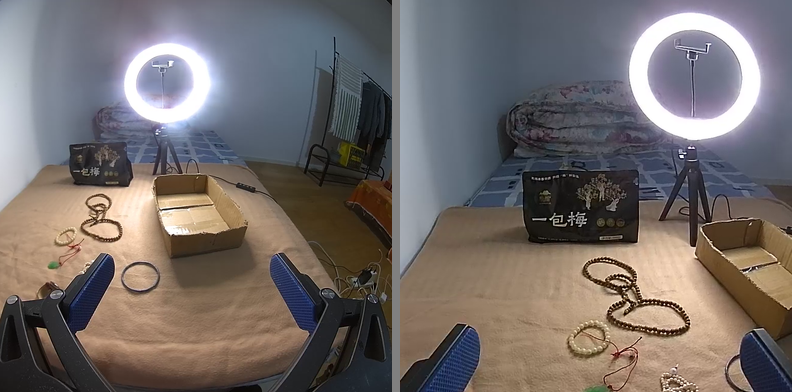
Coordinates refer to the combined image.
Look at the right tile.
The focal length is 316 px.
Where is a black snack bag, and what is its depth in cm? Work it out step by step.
Location: (580, 213)
Edges: (522, 206), (639, 206)
Apparent span = 639 − 522 = 117 px
Physical span ≈ 23.8 cm
Distance from the camera = focal length × physical span ÷ apparent span = 316 × 23.8 ÷ 117 = 64.3 cm
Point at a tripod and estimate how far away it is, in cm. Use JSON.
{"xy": [694, 86], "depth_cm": 55.9}
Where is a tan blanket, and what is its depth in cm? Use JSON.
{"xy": [502, 326], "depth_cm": 43.3}
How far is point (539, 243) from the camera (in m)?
0.648
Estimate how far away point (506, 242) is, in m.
0.647
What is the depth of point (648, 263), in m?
0.584
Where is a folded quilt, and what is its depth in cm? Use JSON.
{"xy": [574, 119], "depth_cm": 129.8}
